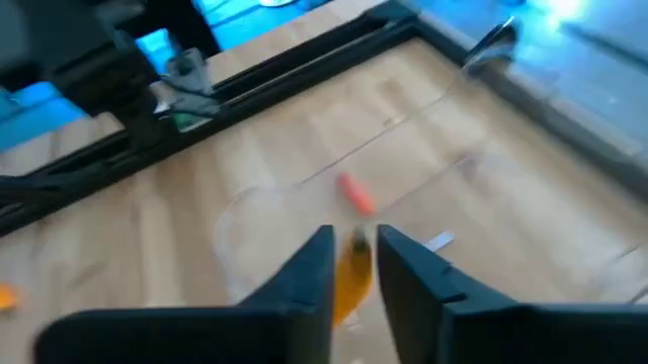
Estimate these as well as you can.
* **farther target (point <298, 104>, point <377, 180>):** point <298, 104>
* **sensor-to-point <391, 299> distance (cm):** 8.9
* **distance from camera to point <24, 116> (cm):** 202.0
